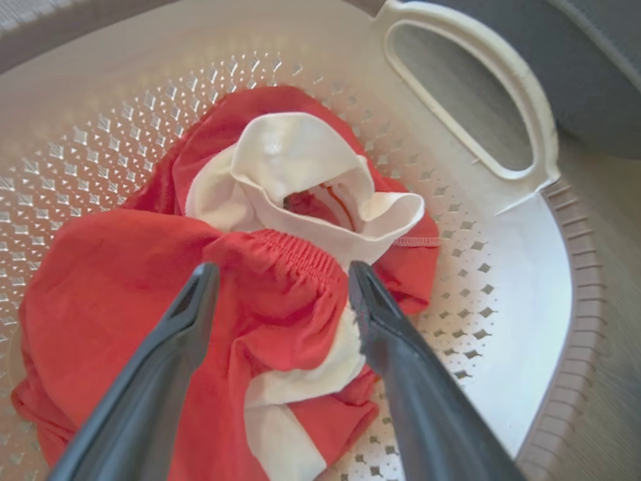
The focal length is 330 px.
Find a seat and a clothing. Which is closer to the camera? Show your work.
Seat: at (637, 67), depth ≈ 24.8 cm
Clothing: at (123, 294), depth ≈ 14.4 cm
Depths: 14.4 < 24.8
Closer to the camera: clothing
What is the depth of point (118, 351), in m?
0.140
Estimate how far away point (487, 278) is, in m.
0.177
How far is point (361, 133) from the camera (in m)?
0.199
